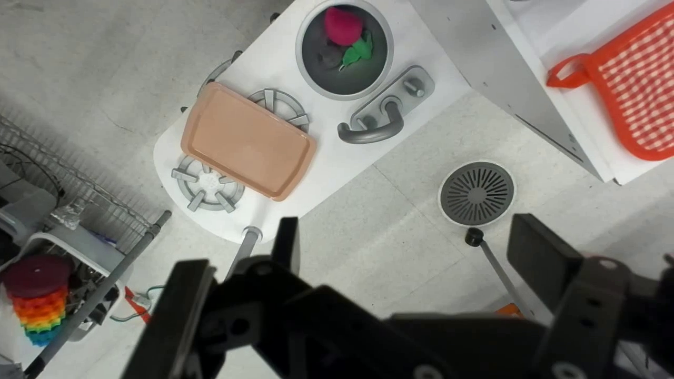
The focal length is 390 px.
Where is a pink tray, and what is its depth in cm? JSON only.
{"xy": [247, 140], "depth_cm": 68.8}
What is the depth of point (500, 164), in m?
1.14
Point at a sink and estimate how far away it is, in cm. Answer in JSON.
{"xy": [345, 97], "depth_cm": 66.8}
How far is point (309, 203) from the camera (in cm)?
75.8
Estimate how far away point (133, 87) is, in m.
1.14
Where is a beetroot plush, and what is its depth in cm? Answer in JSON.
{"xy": [344, 26], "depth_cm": 62.1}
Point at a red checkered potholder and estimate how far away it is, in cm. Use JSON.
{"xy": [643, 89], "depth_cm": 27.5}
